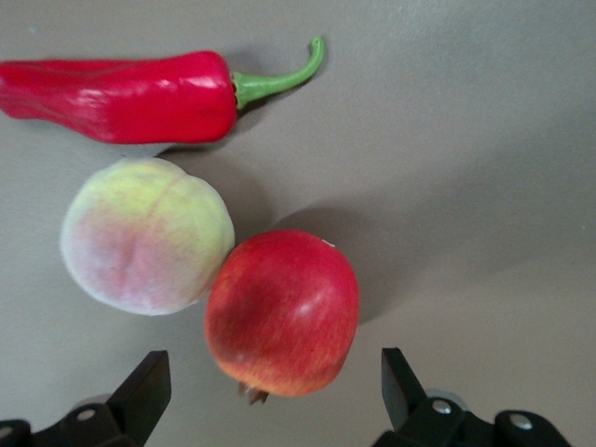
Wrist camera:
Q: Which way should someone move the chili so it appears centred left-to-right in the photo, with the camera unchanged?
A: right
Q: As seen in the frame, should the chili be carried up or down to reach the fruit at x=147, y=235?
A: down
Q: Does the width of the fruit at x=147, y=235 fall short of 9 cm? Yes or no?
A: Yes.
Q: left or right: which way must the fruit at x=147, y=235 shift to be centred horizontally in the frame?
A: right
